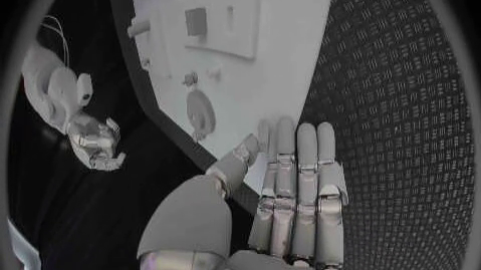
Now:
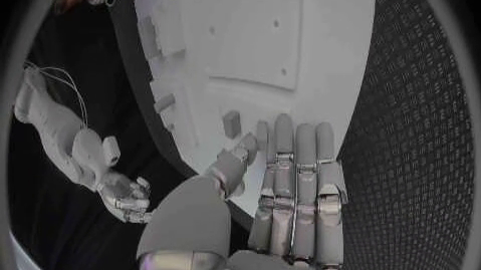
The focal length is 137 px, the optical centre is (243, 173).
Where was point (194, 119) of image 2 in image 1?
[167, 46]
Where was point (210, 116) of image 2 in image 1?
[180, 34]
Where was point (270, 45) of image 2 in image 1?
out of view
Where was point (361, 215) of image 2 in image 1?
[355, 142]
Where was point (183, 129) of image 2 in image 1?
[157, 62]
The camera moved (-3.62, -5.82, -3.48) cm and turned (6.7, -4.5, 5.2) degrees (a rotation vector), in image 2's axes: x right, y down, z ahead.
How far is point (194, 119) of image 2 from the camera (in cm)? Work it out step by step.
Same point in image 1: (167, 46)
Lens distortion: too large to triangulate
Depth by eye: about 23.1 cm
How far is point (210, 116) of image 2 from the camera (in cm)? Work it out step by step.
Same point in image 1: (180, 34)
Lens distortion: too large to triangulate
Depth by eye: about 19.4 cm
